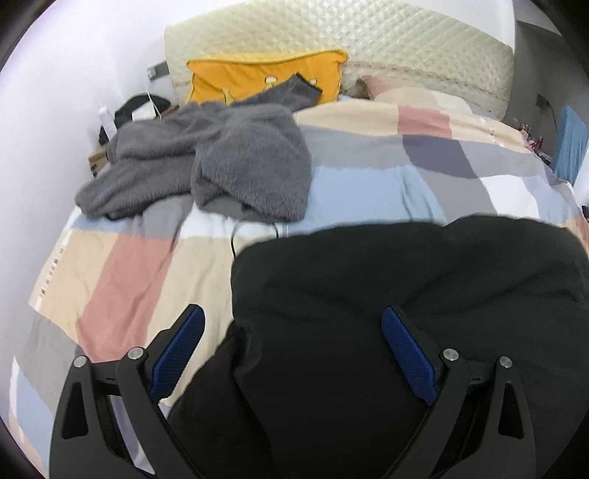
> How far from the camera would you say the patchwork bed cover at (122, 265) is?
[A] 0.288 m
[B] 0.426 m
A
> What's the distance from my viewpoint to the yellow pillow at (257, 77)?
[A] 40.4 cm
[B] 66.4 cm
B
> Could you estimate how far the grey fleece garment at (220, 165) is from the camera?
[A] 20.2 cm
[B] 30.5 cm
B
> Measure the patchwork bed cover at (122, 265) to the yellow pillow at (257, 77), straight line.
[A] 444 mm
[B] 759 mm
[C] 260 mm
B
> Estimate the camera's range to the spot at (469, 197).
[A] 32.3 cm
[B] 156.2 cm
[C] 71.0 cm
A
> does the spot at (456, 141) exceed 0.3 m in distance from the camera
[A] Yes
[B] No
A
